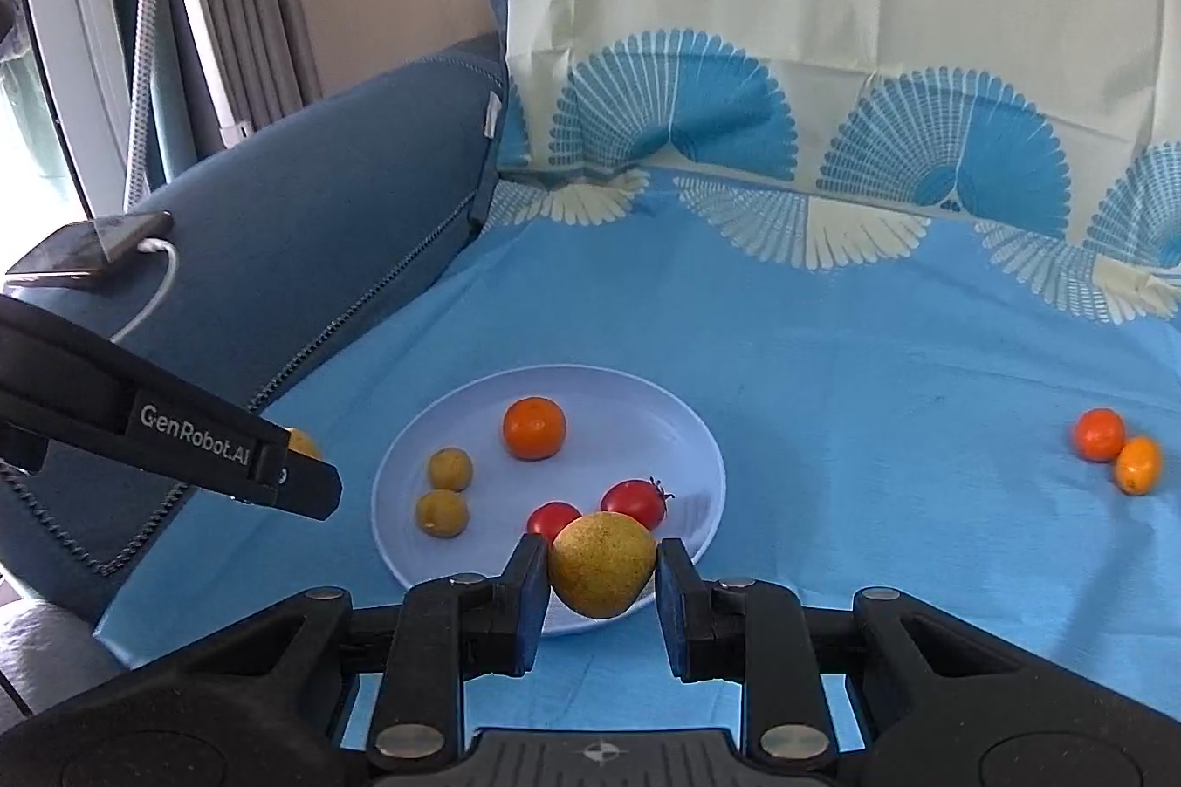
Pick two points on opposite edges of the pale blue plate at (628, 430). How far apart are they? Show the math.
Physical size ≈ 19.7 cm
Opposite edges: (373, 485), (720, 453)
Size in pixels = √((720 − 373)² + (485 − 453)²) = 348 px
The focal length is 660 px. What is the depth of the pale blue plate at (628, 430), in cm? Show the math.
Distance from the camera = focal length × physical size ÷ size in pixels = 660 × 19.7 ÷ 348 = 37.4 cm
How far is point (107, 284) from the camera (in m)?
0.31
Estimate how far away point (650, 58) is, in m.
0.59
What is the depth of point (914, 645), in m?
0.07
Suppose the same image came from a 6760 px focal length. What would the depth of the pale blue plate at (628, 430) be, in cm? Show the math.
Distance from the camera = focal length × physical size ÷ size in pixels = 6760 × 19.7 ÷ 348 = 382.7 cm
